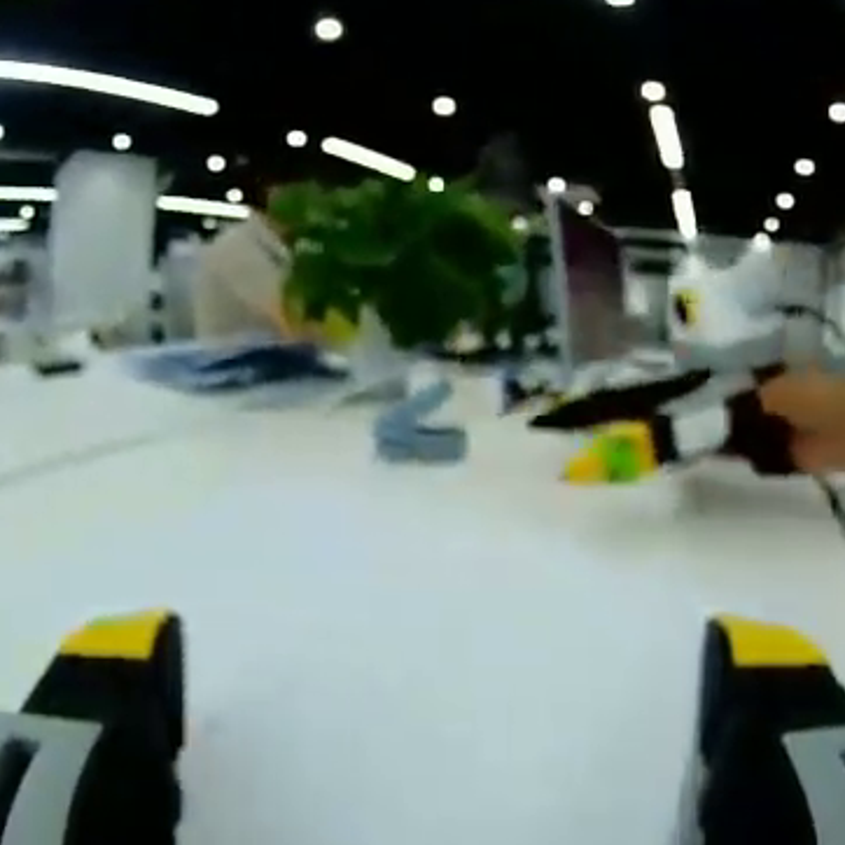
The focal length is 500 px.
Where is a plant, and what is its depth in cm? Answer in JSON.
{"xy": [418, 255], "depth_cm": 49.1}
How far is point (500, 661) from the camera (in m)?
0.15
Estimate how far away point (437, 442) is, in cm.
35.2
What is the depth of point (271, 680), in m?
0.13
